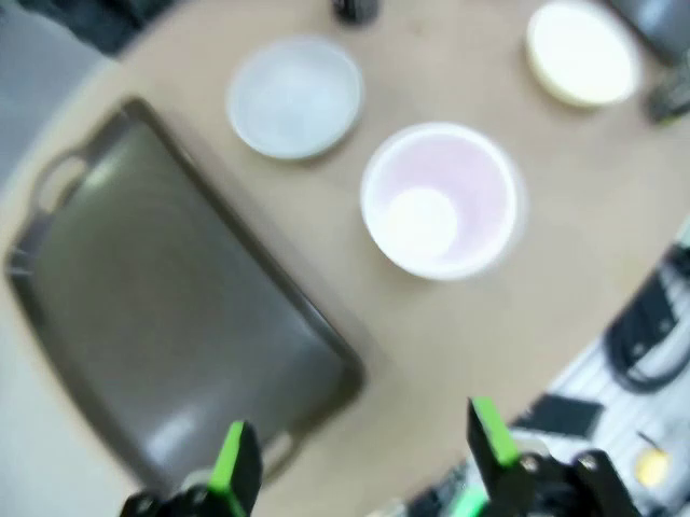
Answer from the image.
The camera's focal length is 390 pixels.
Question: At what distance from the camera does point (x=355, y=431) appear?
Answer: It's roughly 34.3 centimeters from the lens.

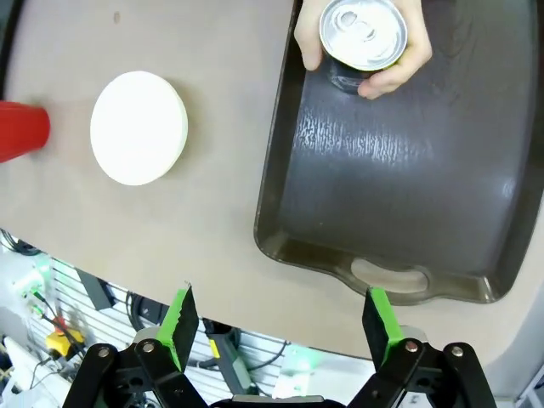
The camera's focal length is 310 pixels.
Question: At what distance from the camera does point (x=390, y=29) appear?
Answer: It's roughly 14.6 centimeters from the lens.

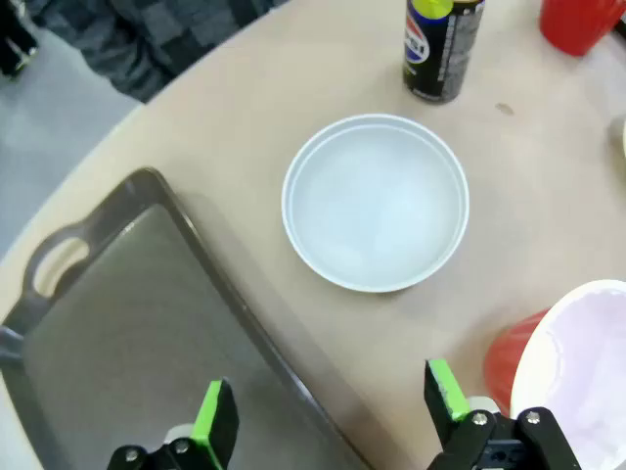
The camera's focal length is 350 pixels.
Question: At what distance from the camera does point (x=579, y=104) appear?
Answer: It's roughly 24.1 centimeters from the lens.

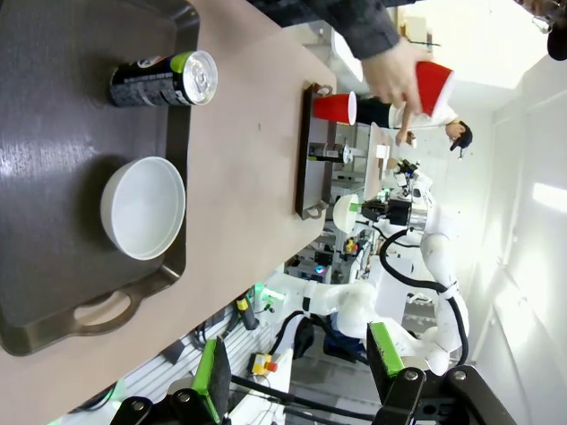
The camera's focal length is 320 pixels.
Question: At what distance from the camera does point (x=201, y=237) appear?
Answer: It's roughly 52.8 centimeters from the lens.

